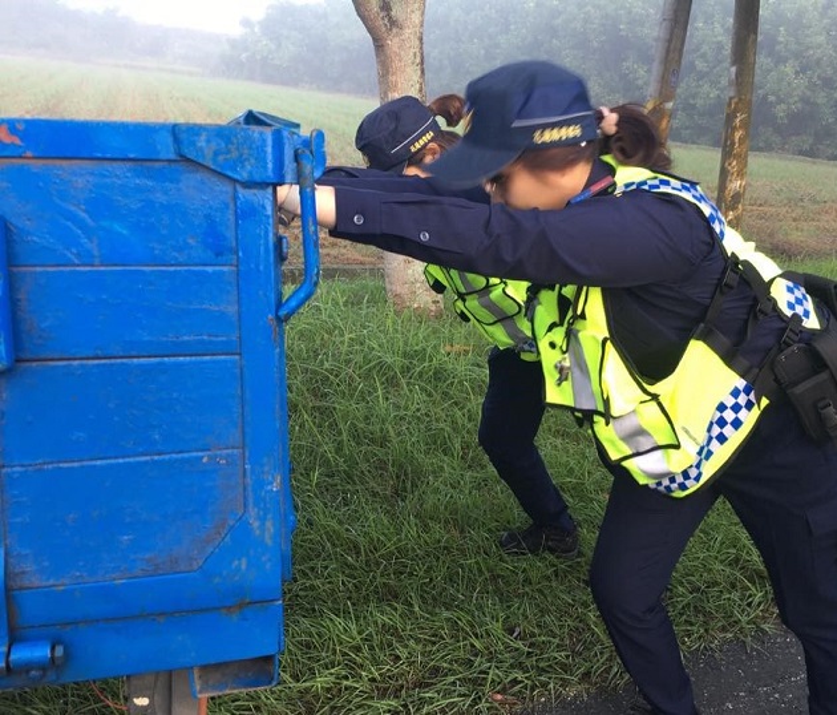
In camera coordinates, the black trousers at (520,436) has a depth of 10.2 ft.
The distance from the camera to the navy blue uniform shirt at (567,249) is 7.1 ft.
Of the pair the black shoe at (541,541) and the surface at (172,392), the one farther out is the black shoe at (541,541).
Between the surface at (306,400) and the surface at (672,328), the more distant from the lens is the surface at (306,400).
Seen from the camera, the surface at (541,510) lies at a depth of 10.7 ft.
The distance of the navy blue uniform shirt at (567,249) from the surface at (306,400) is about 6.2 ft.
